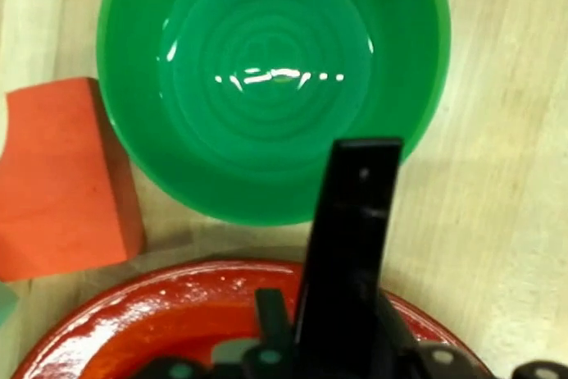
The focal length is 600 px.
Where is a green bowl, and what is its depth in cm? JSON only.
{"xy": [264, 61], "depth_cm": 24.8}
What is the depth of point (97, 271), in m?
0.28
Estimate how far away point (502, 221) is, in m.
0.26
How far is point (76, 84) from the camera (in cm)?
23.0
